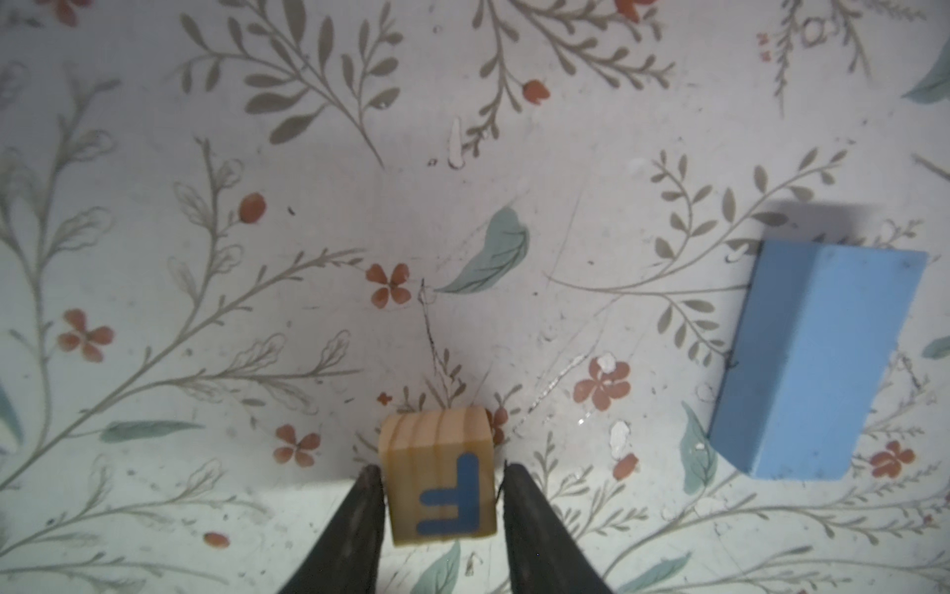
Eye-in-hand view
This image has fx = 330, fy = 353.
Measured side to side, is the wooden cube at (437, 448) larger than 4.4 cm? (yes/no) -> No.
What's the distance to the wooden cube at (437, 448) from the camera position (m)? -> 0.088 m.
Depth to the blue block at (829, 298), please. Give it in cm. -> 8.0 cm.
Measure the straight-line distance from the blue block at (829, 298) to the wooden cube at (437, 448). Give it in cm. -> 10.2 cm.
